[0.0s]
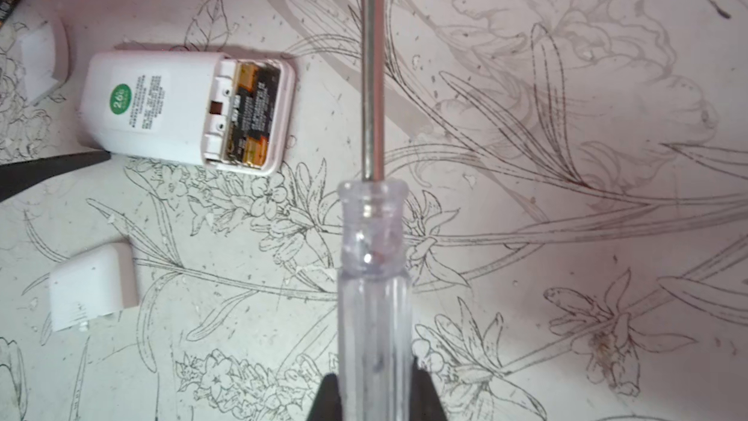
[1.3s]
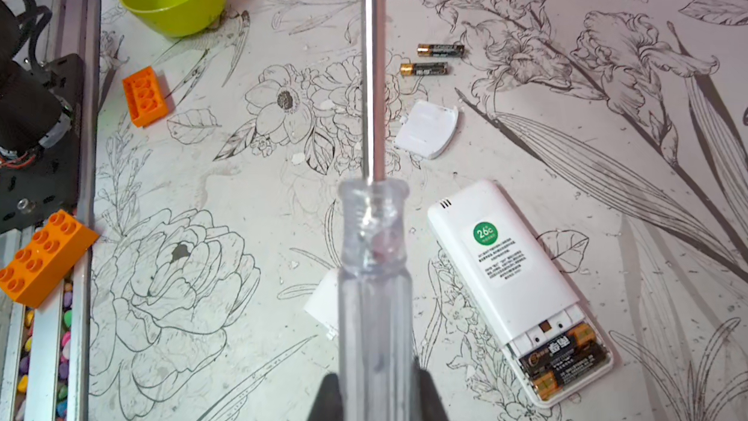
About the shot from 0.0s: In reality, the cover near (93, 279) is 36mm wide.
